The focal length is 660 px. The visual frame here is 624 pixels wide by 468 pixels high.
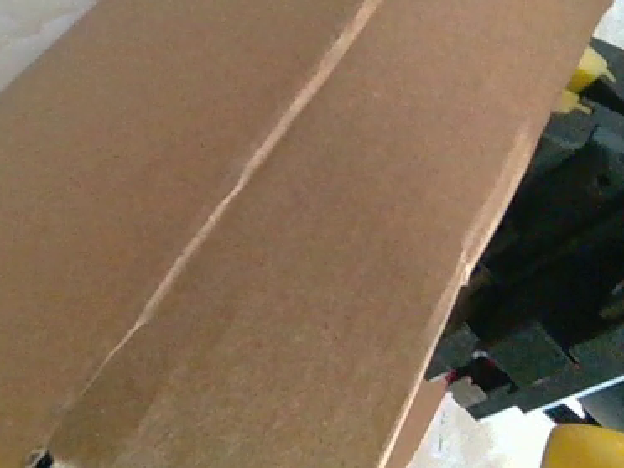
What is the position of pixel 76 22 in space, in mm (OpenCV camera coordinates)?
(-77, -69, 207)

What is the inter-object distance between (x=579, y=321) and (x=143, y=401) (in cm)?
9.7

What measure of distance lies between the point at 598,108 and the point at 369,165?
0.080 m

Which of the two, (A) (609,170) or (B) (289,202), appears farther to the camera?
(A) (609,170)

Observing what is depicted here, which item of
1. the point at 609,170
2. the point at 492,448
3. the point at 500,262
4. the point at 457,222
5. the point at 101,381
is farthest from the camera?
the point at 492,448

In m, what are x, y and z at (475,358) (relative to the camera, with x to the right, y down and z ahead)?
(0.037, 0.028, 0.156)

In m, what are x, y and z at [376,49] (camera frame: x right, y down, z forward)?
(0.009, -0.026, 0.095)

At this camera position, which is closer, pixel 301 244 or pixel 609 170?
pixel 301 244

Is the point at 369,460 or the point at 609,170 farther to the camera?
the point at 609,170

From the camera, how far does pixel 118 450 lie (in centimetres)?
7.0

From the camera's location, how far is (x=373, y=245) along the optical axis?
0.092 m

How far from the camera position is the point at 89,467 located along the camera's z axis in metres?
0.069

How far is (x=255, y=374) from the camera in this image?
80 mm

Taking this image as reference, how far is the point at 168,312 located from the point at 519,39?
79 millimetres

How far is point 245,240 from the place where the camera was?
0.268ft

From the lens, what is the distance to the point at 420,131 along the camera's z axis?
0.326 feet

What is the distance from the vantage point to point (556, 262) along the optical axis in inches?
5.95

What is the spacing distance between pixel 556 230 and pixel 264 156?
91mm

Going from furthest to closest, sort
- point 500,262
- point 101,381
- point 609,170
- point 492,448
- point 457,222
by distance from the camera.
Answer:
point 492,448
point 500,262
point 609,170
point 457,222
point 101,381

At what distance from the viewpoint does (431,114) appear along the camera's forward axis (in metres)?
0.101

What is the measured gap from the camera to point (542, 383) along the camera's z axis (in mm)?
144

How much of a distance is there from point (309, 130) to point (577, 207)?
0.083m

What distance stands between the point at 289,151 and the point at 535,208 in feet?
0.278
